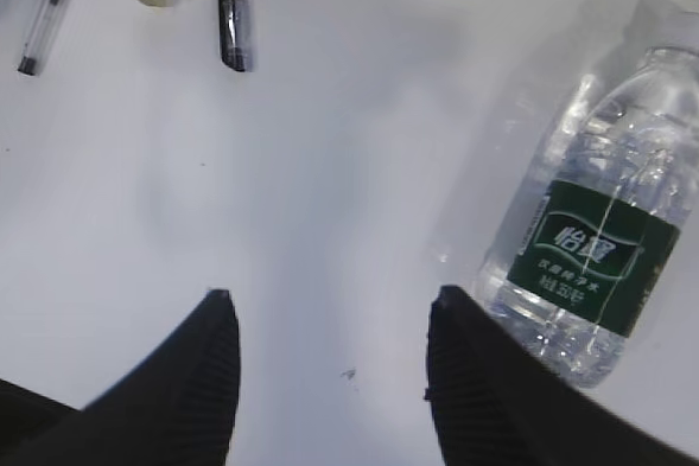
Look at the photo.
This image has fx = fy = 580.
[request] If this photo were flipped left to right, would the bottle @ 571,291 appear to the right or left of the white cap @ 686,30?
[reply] Right
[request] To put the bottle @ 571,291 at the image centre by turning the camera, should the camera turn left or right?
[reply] Right
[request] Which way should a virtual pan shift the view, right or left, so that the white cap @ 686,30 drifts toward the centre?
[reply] Right
